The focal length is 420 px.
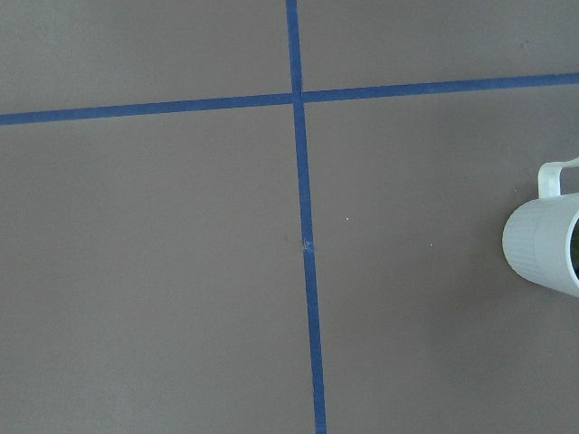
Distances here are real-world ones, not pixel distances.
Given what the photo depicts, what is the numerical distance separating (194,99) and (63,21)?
141mm

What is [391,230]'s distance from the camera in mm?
380

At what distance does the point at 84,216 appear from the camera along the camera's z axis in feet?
1.261

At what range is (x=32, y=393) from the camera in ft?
1.262

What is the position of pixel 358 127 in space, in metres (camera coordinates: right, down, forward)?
(0.062, -0.083, 0.381)

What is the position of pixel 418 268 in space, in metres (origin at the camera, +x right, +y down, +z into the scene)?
(0.116, 0.045, 0.380)

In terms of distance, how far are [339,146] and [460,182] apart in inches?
4.46

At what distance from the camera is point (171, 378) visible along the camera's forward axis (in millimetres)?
383

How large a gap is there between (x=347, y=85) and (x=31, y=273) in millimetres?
336

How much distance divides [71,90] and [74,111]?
0.064 ft

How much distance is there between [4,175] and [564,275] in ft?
1.543

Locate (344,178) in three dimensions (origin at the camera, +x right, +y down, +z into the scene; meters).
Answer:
(0.049, -0.037, 0.381)

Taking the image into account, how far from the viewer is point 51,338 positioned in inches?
15.14

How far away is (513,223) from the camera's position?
0.364 metres

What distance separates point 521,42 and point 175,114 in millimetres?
320

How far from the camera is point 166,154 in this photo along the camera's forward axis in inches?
15.10

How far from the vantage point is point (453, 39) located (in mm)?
380

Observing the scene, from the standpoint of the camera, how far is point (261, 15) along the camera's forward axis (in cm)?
38.2
